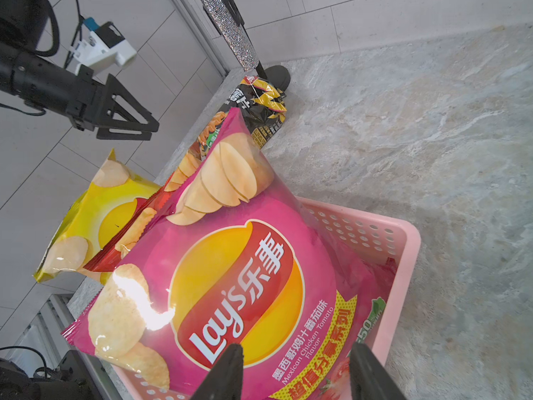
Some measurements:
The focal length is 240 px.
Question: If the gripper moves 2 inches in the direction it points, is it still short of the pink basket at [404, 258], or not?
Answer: yes

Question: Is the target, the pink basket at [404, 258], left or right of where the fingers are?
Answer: right

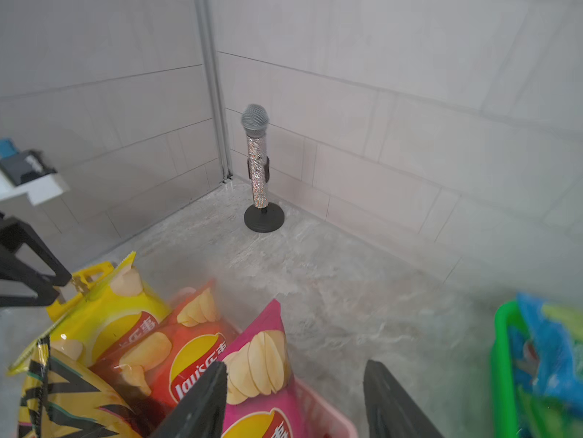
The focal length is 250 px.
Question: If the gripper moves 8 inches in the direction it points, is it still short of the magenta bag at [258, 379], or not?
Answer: no

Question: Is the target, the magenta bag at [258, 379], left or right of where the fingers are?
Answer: left

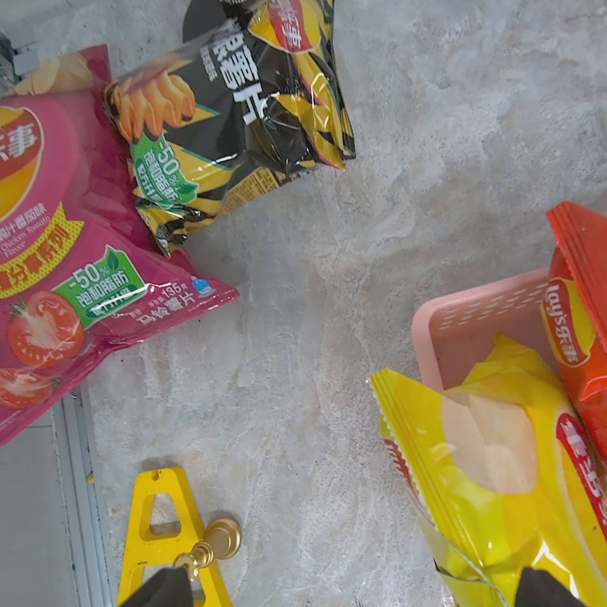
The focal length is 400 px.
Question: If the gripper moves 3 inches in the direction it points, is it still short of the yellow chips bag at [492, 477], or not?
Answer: no

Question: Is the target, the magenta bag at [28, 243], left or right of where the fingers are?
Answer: left

